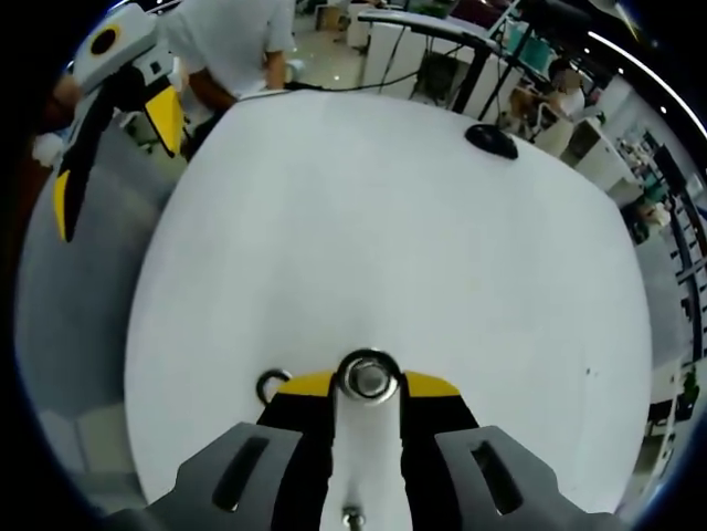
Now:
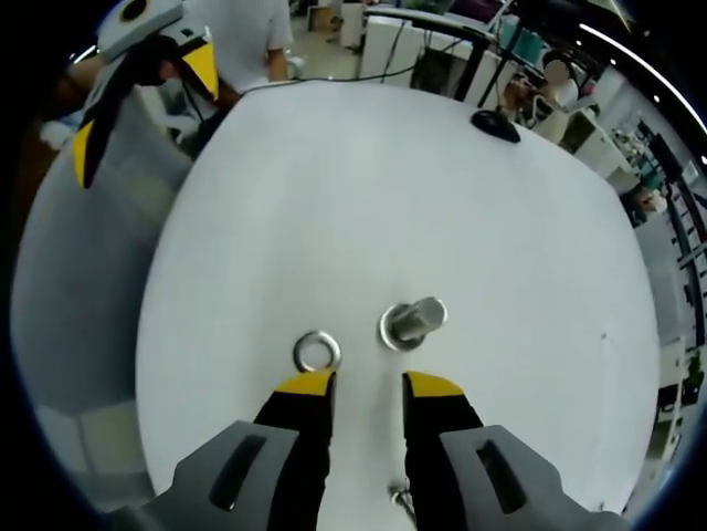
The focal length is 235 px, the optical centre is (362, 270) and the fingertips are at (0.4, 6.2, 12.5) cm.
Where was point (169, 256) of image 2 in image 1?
[157, 271]
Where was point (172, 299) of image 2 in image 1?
[159, 315]
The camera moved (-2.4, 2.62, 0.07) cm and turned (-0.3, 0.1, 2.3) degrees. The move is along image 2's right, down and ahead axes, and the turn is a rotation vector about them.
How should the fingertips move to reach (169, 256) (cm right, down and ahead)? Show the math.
In image 1: (157, 271)
Lens distortion: too large to triangulate
Depth by eye ≈ 17.6 cm
Right of the camera ≈ -19.3 cm
Down from the camera ≈ -1.4 cm
From the fingertips = (right, down, depth) − fingertips = (-19.3, -1.4, 17.6) − (0.4, 6.2, 12.5) = (-19.7, -7.6, 5.1) cm
Would the fingertips close on that exact spot? no
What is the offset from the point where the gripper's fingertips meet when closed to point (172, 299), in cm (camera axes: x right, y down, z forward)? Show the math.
In image 1: (159, 315)
Lens distortion: too large to triangulate
Depth by eye ≈ 16.2 cm
Right of the camera ≈ -17.4 cm
Down from the camera ≈ 2.7 cm
From the fingertips = (right, down, depth) − fingertips = (-17.4, 2.7, 16.2) − (0.4, 6.2, 12.5) = (-17.8, -3.5, 3.7) cm
Would the fingertips close on that exact spot? no
